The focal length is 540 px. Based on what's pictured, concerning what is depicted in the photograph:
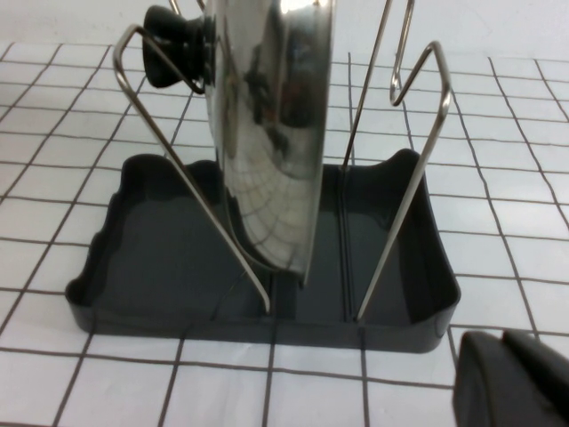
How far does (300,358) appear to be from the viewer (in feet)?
0.986

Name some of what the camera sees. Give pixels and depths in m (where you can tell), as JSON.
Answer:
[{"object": "lid", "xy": [268, 133]}, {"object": "dark grey tray", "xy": [134, 268], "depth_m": 0.341}]

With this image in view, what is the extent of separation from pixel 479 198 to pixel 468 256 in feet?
0.224

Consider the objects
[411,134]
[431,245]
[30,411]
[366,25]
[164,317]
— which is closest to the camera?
[30,411]

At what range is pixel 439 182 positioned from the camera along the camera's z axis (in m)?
0.428

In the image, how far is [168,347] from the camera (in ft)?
0.986

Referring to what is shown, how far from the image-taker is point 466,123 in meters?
0.498

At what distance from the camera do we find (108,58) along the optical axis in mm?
551

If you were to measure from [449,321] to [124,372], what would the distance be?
0.182 meters

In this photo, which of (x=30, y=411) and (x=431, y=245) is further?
(x=431, y=245)

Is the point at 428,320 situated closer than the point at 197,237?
Yes

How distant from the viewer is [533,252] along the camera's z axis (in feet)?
1.234

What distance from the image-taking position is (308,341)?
306 millimetres

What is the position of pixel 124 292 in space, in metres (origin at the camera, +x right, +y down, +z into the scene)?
(-0.095, 0.040, 0.327)

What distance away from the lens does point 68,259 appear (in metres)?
0.345

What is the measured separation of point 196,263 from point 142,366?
0.257ft

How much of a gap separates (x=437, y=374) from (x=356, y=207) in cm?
14.0

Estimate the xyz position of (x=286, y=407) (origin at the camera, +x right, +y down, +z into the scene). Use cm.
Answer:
(0.2, 9.4, 27.9)
